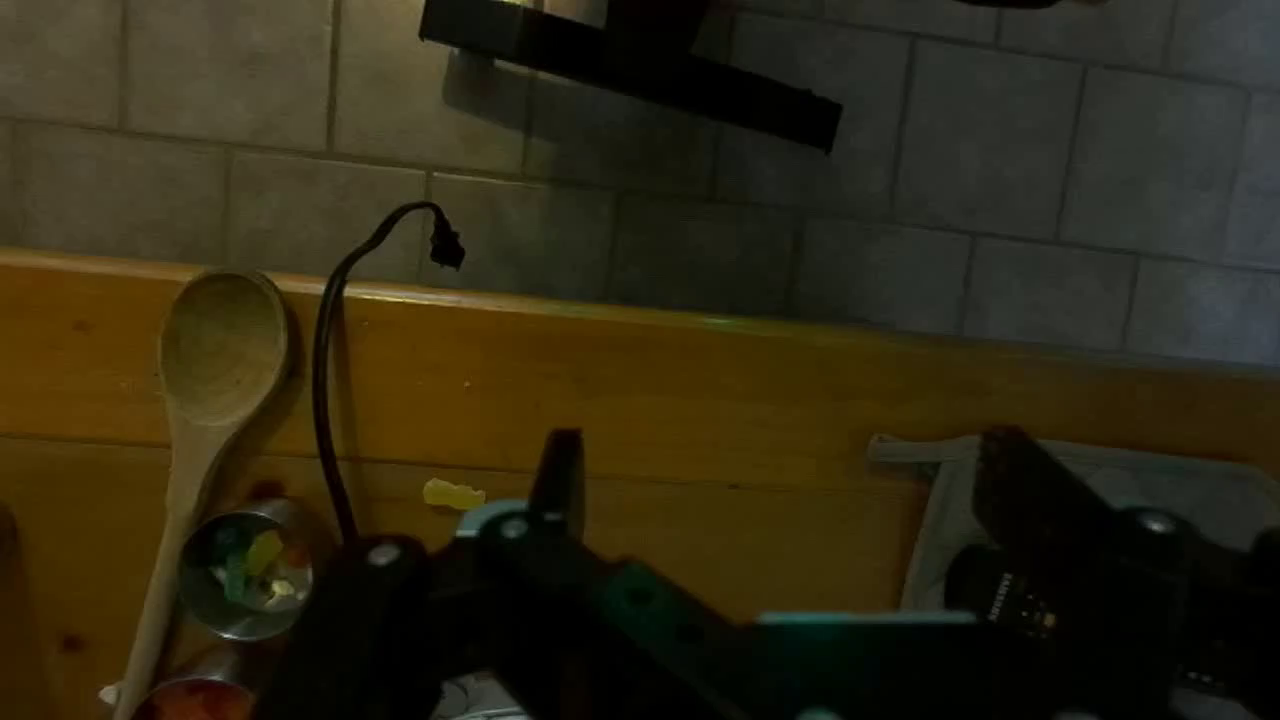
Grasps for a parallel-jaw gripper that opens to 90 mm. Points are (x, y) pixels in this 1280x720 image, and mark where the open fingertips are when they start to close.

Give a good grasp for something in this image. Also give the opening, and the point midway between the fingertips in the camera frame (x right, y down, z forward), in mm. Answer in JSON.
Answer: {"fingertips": [[201, 498], [324, 617]], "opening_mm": 81, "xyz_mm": [-183, 94, 354]}

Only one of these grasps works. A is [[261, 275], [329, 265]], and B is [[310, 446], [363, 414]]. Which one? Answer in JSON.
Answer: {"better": "B", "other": "misses"}

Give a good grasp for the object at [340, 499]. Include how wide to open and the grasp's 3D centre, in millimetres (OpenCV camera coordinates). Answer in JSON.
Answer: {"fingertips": [[304, 412], [365, 407]], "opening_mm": 28, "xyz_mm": [-146, 22, 346]}

